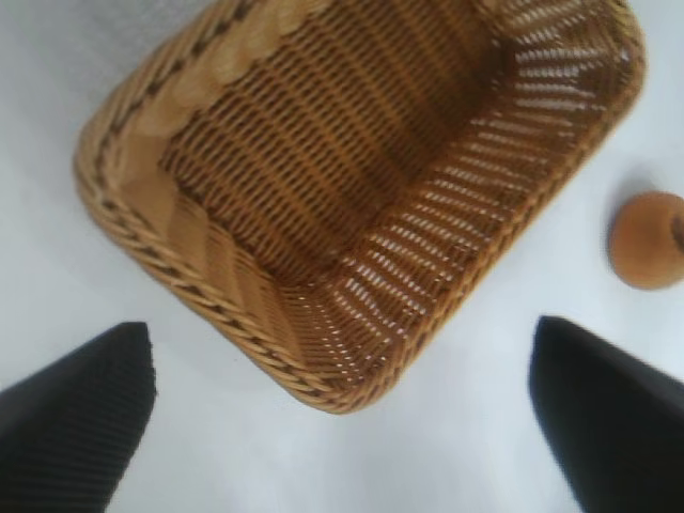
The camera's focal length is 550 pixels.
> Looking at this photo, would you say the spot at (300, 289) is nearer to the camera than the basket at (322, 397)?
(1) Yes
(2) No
2
